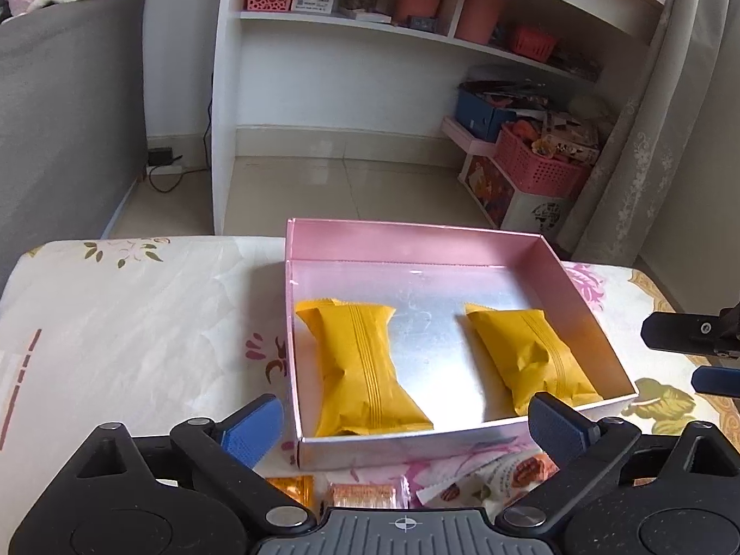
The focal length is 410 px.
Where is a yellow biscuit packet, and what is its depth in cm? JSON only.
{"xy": [532, 361], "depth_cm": 28.5}
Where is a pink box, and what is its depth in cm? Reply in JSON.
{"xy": [423, 270], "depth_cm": 38.6}
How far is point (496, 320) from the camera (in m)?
0.32
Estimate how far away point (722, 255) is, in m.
0.75
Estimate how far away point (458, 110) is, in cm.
113.9
